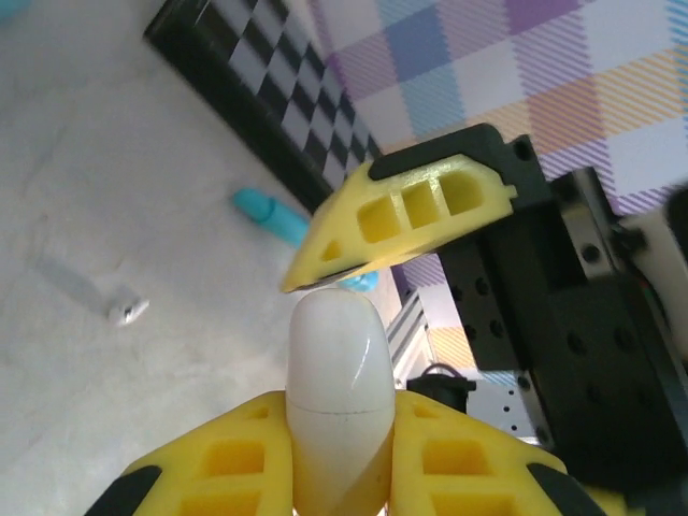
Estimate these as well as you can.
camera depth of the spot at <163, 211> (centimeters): 34.1
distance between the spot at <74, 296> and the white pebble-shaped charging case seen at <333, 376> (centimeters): 26.0
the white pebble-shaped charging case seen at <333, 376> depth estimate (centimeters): 7.2
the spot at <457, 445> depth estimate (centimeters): 6.9
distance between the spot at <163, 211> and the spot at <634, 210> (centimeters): 63.1
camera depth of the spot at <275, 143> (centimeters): 43.9
